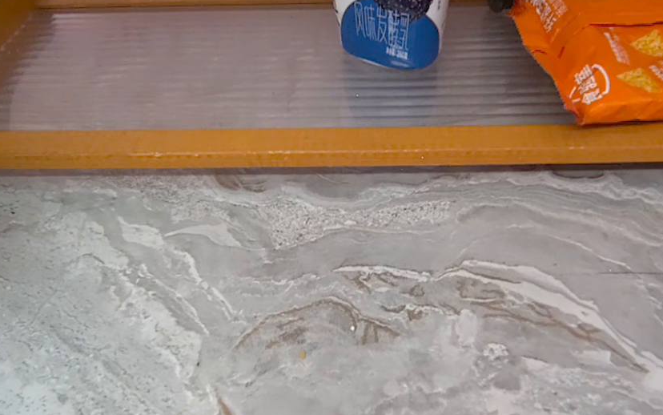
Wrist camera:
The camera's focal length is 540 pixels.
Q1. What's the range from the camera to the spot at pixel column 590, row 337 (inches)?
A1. 8.1

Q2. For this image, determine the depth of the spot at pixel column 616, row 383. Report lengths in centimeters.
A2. 19.1

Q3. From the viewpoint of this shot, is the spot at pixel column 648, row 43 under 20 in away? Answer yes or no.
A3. yes

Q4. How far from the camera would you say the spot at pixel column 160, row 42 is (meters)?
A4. 0.403

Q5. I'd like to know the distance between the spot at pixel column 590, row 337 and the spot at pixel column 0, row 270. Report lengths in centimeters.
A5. 26.3

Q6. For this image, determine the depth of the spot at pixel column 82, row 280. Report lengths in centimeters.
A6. 24.9

